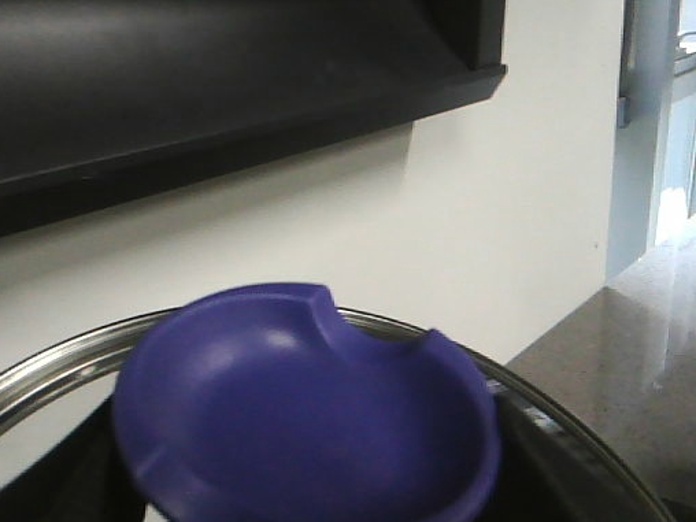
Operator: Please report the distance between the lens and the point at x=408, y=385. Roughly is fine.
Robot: 12 cm
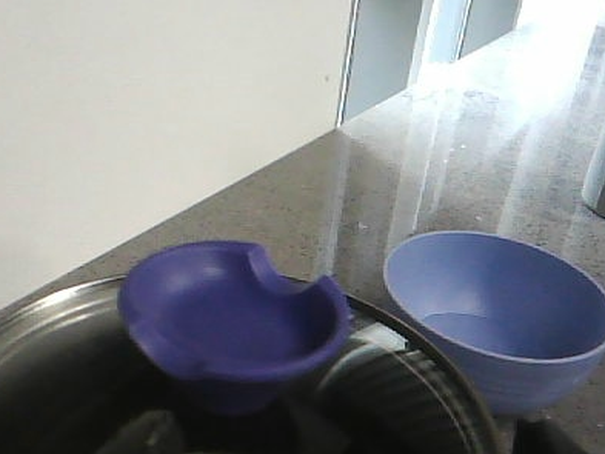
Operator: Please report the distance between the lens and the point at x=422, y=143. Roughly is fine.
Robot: 85 cm
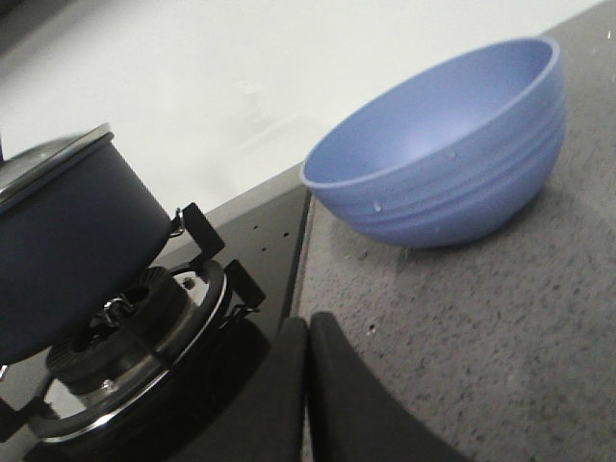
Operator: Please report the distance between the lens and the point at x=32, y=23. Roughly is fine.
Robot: 55 cm
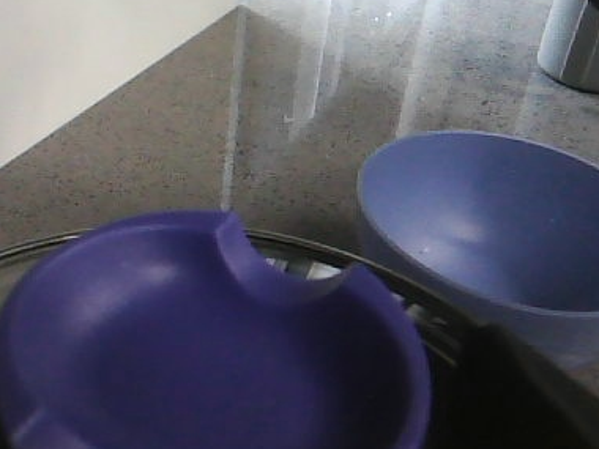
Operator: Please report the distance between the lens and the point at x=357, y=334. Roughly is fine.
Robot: 12 cm
